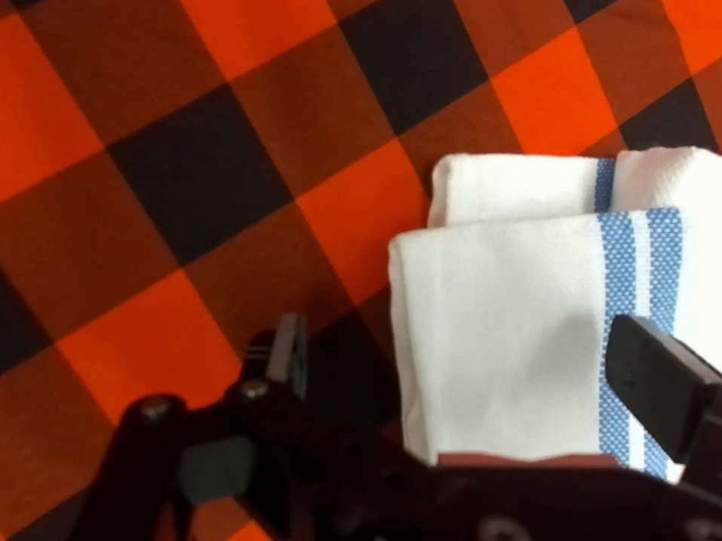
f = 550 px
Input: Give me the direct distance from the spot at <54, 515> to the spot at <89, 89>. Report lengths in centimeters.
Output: around 12.3 cm
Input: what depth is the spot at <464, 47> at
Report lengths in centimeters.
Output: around 18.7 cm
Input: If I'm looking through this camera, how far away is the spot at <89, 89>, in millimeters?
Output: around 154 mm
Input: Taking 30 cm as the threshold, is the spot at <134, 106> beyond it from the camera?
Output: nope
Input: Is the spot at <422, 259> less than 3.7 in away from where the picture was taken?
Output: nope
